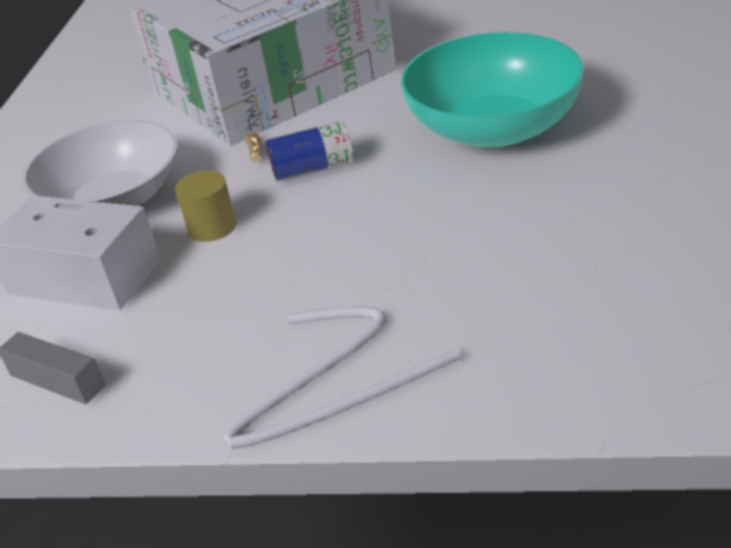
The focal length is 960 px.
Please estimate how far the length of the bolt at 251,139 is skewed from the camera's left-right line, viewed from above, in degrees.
82

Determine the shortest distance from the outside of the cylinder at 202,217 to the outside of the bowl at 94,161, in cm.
2.6

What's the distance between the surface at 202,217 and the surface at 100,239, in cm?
7.7

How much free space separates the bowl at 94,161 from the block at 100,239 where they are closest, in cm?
0.7

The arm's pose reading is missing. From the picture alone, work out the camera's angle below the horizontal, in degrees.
38

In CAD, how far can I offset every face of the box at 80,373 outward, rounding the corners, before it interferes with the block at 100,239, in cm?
5.3

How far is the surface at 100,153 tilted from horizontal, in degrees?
49

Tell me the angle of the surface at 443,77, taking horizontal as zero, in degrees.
53

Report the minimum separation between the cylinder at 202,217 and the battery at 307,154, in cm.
4.4

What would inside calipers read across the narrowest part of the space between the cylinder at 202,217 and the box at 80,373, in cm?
14.1

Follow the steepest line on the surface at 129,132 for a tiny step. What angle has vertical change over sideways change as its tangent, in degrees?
63

